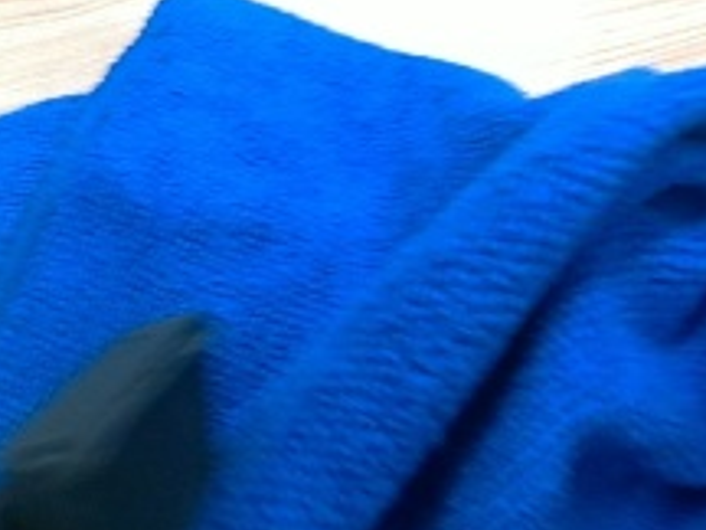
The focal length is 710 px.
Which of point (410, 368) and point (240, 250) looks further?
point (240, 250)

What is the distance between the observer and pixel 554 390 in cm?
9.5

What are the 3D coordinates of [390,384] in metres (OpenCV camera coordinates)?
(0.005, 0.015, 0.086)

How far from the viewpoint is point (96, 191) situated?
0.115 m

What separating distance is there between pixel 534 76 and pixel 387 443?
0.414 ft

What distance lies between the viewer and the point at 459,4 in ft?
0.652

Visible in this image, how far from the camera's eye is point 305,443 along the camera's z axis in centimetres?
8.6

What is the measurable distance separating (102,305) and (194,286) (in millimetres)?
13

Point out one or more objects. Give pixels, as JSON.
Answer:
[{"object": "cloth", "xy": [482, 410]}]

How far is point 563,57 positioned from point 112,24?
0.389ft

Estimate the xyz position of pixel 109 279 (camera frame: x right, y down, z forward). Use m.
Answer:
(-0.036, 0.002, 0.108)

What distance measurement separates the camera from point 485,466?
9.4 centimetres

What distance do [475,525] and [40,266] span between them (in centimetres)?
7.3

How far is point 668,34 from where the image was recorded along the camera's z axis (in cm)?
19.1

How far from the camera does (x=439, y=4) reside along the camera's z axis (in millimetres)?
199

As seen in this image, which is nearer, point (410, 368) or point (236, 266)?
point (410, 368)

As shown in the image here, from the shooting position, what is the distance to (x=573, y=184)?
0.087 meters
